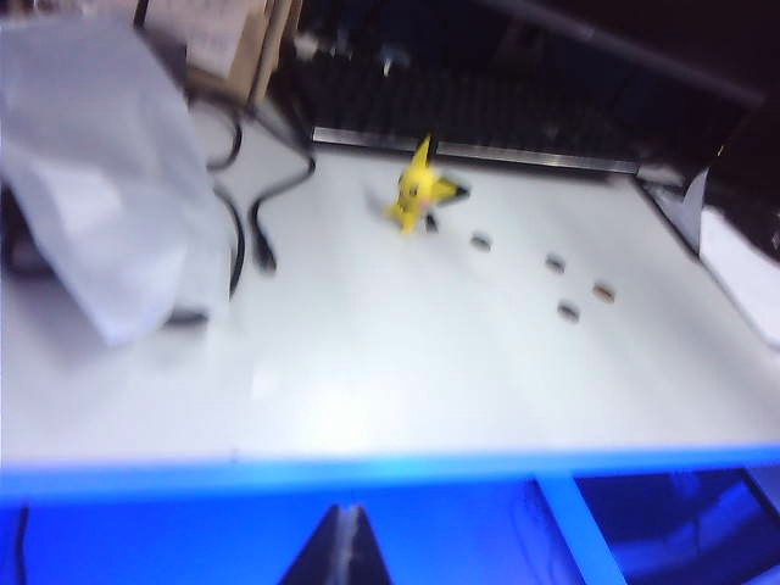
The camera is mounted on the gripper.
Distance the end effector must still advance to draw even with the doll at (418, 195)?
A) 0.333 m B) 0.610 m C) 1.120 m

A) 0.333 m

What lateral correction lines the TCP up with the doll at (418, 195)?

Right 0.020 m

I need the distance between the fingertips and the coin at (605, 290).
A) 3.717 m B) 1.809 m C) 0.881 m D) 0.429 m

D) 0.429 m

